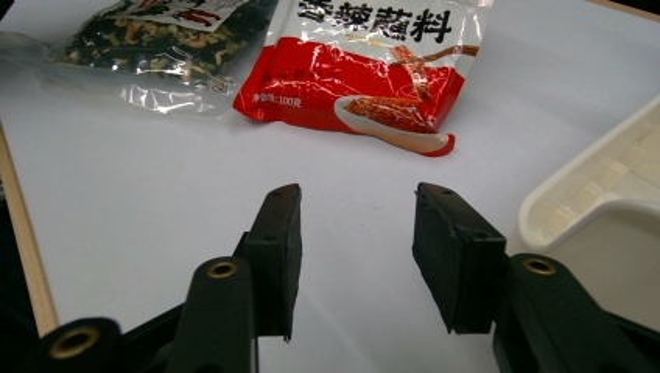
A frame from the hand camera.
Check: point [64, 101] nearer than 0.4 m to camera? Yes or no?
yes
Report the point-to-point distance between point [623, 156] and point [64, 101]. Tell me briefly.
That's roughly 0.38 m.
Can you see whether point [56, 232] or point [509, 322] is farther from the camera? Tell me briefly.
That's point [56, 232].
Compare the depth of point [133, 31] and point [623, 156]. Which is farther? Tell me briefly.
It's point [133, 31].
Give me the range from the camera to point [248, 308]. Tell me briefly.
About 0.06 m.
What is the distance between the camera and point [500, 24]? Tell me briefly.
Estimated at 0.32 m.
